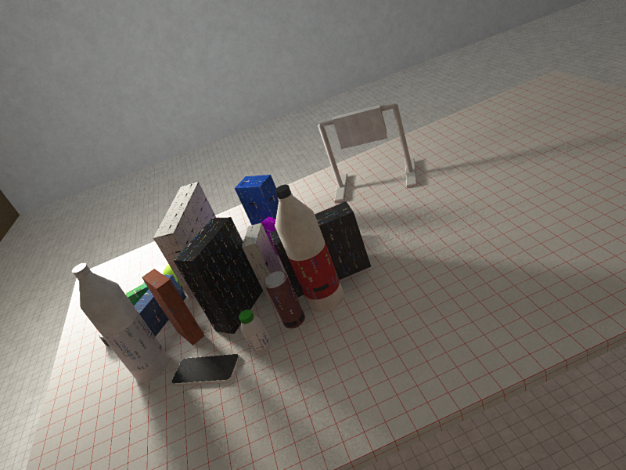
(1) Kindly provide the distance between the box at [260, 254] and the bottle at [307, 252]. Use centimetres.
Solution: 15.7
(2) Need depth of the can at [284, 299] from the camera. Use centimetres.
Solution: 107.3
(3) what is distance of the box at [260, 254] to the camera
Use centimetres.
Solution: 115.5
(4) Range to the bottle at [307, 252]? Use centimetres.
Solution: 104.5
(5) How long would a straight line from the can at [284, 299] to the spot at pixel [279, 287] be? Use centimetres.
Solution: 3.4
(6) How far is the spot at pixel [233, 348] from where the picture was taken? Use centimetres.
Solution: 113.2
(7) depth of the spot at pixel [617, 221]
Use centimetres.
Solution: 107.7
